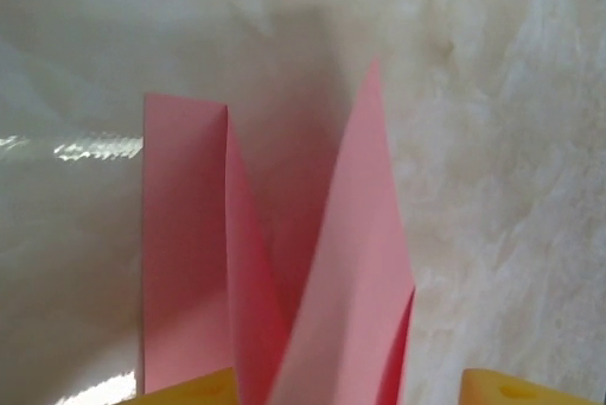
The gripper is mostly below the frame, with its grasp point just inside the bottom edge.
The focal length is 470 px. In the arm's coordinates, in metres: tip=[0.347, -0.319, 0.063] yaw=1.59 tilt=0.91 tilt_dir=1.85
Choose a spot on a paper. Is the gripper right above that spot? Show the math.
Paper: at (221, 273)
Spot straight below the gripper: (231, 324)
Gap right in the picture ≈ -0.003 m
Gap up in the picture ≈ 0.015 m
Picture right, in the arm's axes = (cos(yaw), sin(yaw)) = (cos(1.59), sin(1.59)) = (-0.019, 1.000)
Picture up, in the arm's axes = (-sin(yaw), cos(yaw)) = (-1.000, -0.019)
Move = gap right · picture right + gap up · picture up = -0.003 · (-0.019, 1.000) + 0.015 · (-1.000, -0.019) = (-0.015, -0.003) m
Goal = tip + move = (0.347, -0.319) + (-0.015, -0.003) = (0.332, -0.322) m
Distance to move = √((-0.015)² + (-0.003)²) = 0.015 m
Lined up (within 0.02 m)? 0.015 < 0.02, so yes
